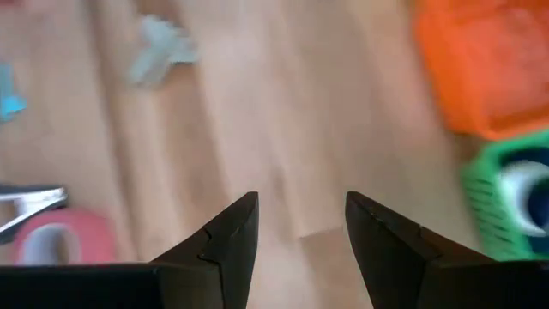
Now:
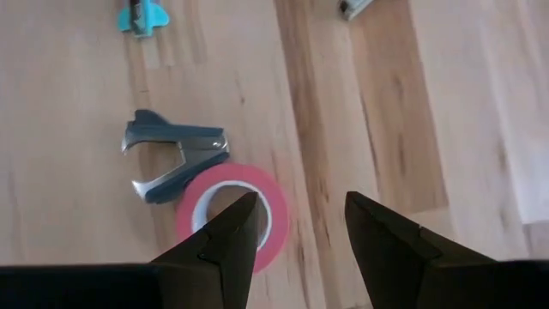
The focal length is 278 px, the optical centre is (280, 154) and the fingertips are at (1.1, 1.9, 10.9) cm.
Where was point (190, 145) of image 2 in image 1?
[26, 200]
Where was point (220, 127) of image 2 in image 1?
[61, 183]
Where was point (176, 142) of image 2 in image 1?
[14, 201]
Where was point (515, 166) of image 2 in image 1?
[292, 193]
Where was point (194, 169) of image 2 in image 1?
[28, 219]
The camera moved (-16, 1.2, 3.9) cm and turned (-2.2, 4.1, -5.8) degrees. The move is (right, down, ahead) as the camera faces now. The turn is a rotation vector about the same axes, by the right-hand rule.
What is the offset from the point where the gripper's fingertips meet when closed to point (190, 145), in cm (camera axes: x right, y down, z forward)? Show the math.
Match in image 1: (26, 200)
Lens distortion: small
With the camera's turn undone = (26, 200) rotated by (2.2, -4.1, 5.8) degrees = (-15, 163)
Disparity in x = -15 − 190 = -205 px
Pixels from centre = -15 − 280 = -295 px
Depth = (focal length × move right − pixels from centre × move ahead) / disparity = (278 × (-16) − (-295) × 3.9) / (-205) = (-4448 − (-1150.5)) / (-205) = -3297.5 / (-205) = 16.1 cm
Right of the camera = (x − centre x) × depth / focal length = (190 − 280) × 16.1 / 278 = -5.2 cm
Down from the camera = (y − centre y) × depth / focal length = (145 − 154) × 16.1 / 278 = -0.5 cm
From the fingertips = (right, down, depth) − fingertips = (-5.2, -0.5, 16.1) − (1.1, 1.9, 10.9) = (-6.3, -2.4, 5.2) cm
Would the fingertips close on that exact spot? no
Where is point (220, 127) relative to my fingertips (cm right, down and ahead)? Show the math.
Match in image 1: (61, 183)
Lens distortion: small
With the camera's turn undone = (61, 183) rotated by (2.2, -4.1, 5.8) degrees = (26, 149)
Disparity in x = 26 − 220 = -194 px
Pixels from centre = 26 − 280 = -254 px
Depth = (focal length × move right − pixels from centre × move ahead) / disparity = (278 × (-16) − (-254) × 3.9) / (-194) = (-4448 − (-990.6)) / (-194) = -3457.4 / (-194) = 17.8 cm
Right of the camera = (x − centre x) × depth / focal length = (220 − 280) × 17.8 / 278 = -3.8 cm
Down from the camera = (y − centre y) × depth / focal length = (127 − 154) × 17.8 / 278 = -1.7 cm
From the fingertips = (right, down, depth) − fingertips = (-3.8, -1.7, 17.8) − (1.1, 1.9, 10.9) = (-4.9, -3.6, 6.9) cm
Would the fingertips close on that exact spot? no
